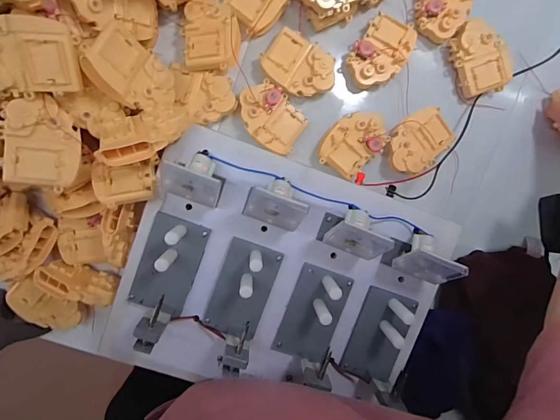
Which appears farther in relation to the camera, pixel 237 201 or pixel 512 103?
pixel 512 103

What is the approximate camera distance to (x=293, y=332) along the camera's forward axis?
1.473ft

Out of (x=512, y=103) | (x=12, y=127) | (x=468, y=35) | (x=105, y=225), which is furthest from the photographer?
(x=512, y=103)

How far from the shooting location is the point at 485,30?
18.34 inches

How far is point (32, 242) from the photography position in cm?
43.0

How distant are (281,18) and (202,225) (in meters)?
0.305

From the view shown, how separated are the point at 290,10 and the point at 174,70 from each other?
0.178 meters

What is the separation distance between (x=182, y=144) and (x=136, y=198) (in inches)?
3.35

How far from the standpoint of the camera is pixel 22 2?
0.317 meters

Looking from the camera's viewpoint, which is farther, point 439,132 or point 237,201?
point 439,132

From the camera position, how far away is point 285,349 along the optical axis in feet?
1.480

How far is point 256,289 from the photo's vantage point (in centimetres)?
43.5

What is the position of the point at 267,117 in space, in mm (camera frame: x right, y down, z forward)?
(-18, -124, 465)

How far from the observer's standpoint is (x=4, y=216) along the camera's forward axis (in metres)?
0.418

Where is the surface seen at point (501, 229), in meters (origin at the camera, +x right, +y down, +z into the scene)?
(0.345, 0.030, 0.535)

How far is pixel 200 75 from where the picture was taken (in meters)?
0.449

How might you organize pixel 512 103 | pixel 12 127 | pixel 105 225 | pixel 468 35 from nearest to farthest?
pixel 12 127, pixel 105 225, pixel 468 35, pixel 512 103

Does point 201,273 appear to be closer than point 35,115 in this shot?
No

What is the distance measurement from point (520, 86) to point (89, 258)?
671mm

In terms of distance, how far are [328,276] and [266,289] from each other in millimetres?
82

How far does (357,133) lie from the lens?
1.564 ft

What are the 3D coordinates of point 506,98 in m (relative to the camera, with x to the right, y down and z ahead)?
(0.340, -0.167, 0.517)

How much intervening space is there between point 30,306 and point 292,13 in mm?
530
